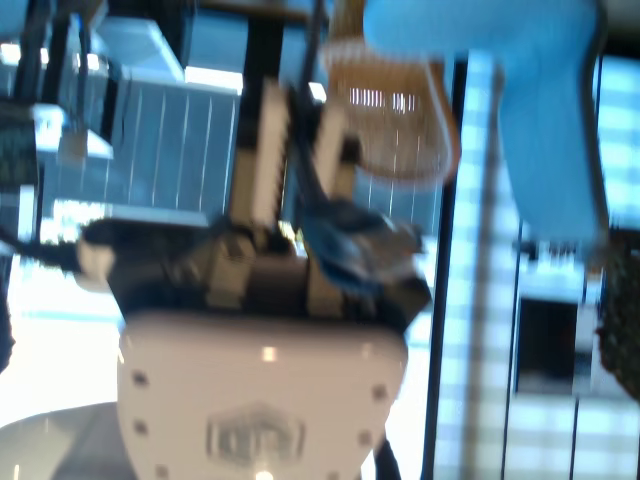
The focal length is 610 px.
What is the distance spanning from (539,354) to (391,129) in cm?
95.6

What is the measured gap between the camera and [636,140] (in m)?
2.31

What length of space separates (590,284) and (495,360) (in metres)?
0.43

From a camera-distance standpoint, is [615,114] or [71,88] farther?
[615,114]

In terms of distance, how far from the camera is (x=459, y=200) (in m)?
2.27

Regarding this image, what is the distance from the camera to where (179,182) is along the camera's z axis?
2446mm

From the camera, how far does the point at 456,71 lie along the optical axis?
2.28m

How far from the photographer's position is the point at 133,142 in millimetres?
2427

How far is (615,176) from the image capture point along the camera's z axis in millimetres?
2309

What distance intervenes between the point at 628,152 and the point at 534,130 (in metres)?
0.92

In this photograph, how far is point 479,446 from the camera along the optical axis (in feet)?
7.46

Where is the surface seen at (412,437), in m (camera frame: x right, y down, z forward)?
(0.350, 0.715, 2.260)

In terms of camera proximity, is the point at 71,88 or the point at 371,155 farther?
the point at 371,155

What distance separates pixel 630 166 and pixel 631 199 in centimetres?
12.4

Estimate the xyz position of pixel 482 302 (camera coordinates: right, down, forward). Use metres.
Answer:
(0.612, 0.218, 2.270)

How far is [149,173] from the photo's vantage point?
8.006 ft

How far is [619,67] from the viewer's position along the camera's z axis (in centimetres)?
230.7

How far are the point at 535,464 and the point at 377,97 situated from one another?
1.48m

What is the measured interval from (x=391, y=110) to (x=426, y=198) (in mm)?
377

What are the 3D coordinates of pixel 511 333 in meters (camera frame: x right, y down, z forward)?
(0.714, 0.330, 2.255)

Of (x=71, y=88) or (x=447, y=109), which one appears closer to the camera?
(x=71, y=88)
